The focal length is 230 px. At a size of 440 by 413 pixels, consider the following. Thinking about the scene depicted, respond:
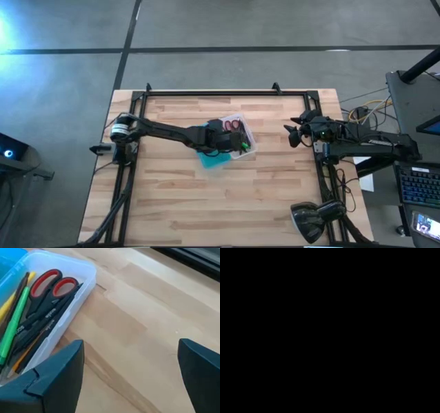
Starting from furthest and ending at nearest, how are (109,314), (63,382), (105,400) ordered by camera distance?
(109,314), (105,400), (63,382)

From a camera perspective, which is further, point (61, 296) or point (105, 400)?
point (61, 296)

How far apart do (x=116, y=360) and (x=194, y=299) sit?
0.152 m

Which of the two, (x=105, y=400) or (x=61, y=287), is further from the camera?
(x=61, y=287)

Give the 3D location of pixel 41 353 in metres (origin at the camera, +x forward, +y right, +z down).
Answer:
(0.275, -0.082, 0.027)

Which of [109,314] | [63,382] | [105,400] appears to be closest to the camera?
[63,382]

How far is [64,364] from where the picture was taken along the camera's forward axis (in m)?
0.079

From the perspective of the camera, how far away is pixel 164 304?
33.6cm

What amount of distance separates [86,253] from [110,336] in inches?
7.54

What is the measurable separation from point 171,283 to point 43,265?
0.729ft

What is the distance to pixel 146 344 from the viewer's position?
0.303 m

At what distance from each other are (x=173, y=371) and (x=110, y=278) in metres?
0.185

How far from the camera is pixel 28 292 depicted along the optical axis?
13.83 inches

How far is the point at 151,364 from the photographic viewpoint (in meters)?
0.288

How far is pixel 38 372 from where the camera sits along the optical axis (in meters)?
0.073

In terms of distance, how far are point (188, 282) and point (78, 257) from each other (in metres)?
0.204

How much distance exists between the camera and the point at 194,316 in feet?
1.044

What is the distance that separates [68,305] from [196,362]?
0.771 ft

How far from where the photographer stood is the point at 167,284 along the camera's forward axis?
1.171 feet

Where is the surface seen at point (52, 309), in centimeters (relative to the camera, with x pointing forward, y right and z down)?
(32.9, -8.4, -3.1)

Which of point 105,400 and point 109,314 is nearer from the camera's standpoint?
point 105,400

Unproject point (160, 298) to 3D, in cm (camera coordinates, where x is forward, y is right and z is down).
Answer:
(34.3, 7.8, -5.0)

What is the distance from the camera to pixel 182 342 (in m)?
0.103
